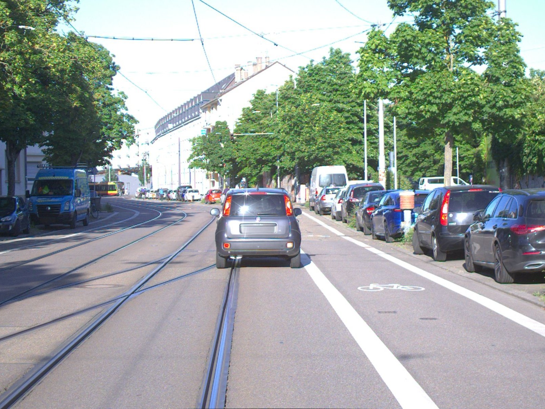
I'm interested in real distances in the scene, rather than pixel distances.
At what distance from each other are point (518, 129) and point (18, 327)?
62.1 feet

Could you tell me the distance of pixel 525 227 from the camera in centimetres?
1725

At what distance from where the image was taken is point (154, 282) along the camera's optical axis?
1952cm

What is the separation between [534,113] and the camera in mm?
27901

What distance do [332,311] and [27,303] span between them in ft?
14.3

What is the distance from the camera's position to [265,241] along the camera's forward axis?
69.1 ft

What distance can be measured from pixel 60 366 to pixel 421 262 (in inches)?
584

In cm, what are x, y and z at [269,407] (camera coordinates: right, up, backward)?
(-2, -141, -818)

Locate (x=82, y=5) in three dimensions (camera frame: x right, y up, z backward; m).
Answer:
(-7.63, 7.94, -46.87)

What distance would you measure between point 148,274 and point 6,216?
2215cm

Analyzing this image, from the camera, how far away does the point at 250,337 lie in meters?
12.0

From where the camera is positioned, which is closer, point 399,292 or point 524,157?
point 399,292

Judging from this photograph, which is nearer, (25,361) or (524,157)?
(25,361)

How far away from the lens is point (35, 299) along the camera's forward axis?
16.3 meters

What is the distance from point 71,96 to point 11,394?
37.3 metres

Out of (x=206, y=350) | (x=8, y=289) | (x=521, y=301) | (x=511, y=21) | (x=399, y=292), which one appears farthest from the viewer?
(x=511, y=21)

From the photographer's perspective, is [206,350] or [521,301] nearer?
[206,350]

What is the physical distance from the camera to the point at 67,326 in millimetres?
13063

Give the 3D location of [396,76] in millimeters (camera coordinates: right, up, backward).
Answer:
(3073, 3167, -29004)

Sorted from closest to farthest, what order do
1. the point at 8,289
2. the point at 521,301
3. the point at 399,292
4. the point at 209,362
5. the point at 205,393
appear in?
the point at 205,393 < the point at 209,362 < the point at 521,301 < the point at 399,292 < the point at 8,289

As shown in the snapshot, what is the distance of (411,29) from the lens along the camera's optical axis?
2757cm

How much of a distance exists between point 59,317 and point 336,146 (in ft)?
198

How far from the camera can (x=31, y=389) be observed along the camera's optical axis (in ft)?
29.9
